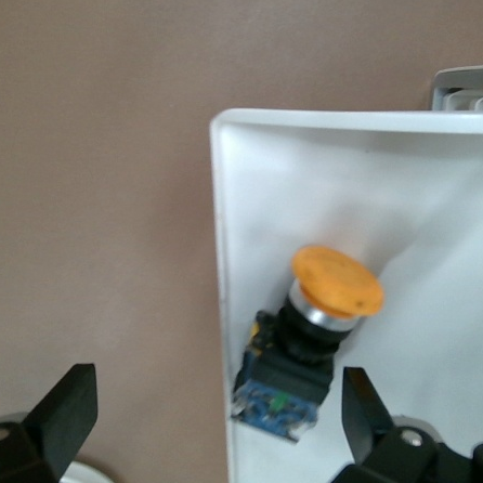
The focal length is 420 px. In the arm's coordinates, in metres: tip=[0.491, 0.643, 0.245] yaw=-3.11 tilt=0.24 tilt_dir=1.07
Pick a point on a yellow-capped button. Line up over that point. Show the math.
Yellow-capped button: pixel (338, 285)
Where the gripper would land: (234, 333)
Gap right in the picture ~ 0.043 m
Gap up in the picture ~ 0.039 m
Picture right, in the arm's axes = (cos(yaw), sin(yaw)) = (cos(-3.11), sin(-3.11)) = (-1.000, -0.032)
Picture up, in the arm's axes = (-sin(yaw), cos(yaw)) = (0.032, -1.000)
Move = gap right * picture right + gap up * picture up = 0.043 * (-1.000, -0.032) + 0.039 * (0.032, -1.000) = (-0.042, -0.040) m
New position = tip + move = (0.491, 0.643) + (-0.042, -0.040) = (0.449, 0.603) m
Length of the move = sqrt((-0.042)**2 + (-0.040)**2) = 0.058 m
Lined up already (within 0.02 m)? 0.058 >= 0.02, so no
